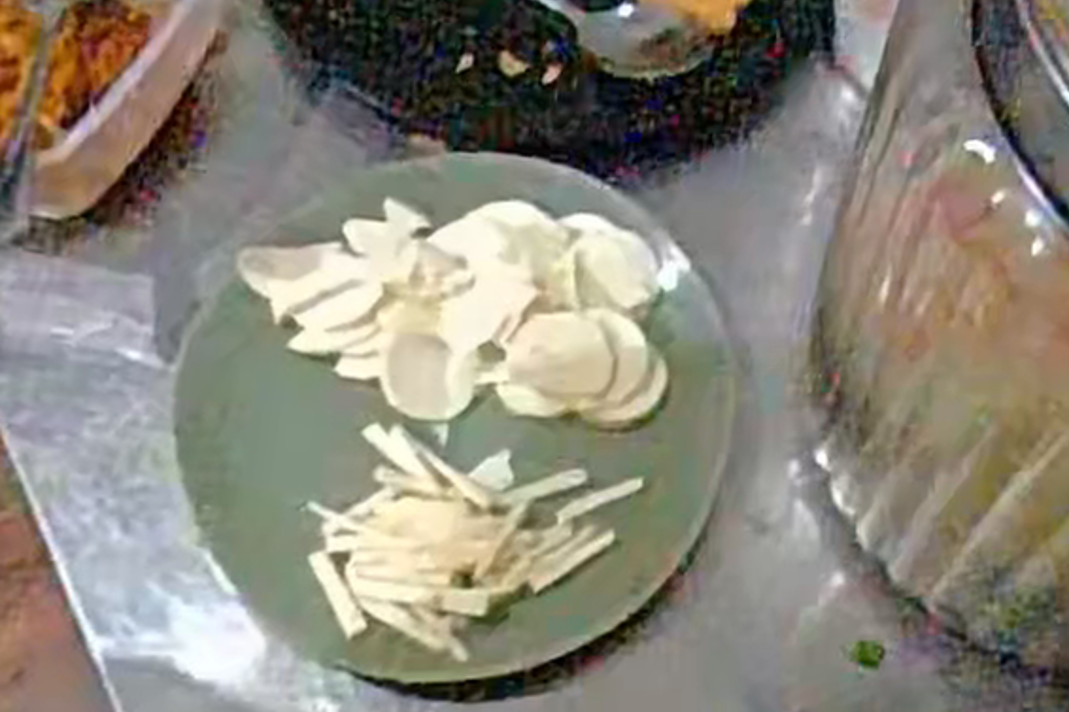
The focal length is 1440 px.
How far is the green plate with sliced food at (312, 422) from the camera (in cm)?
54.7
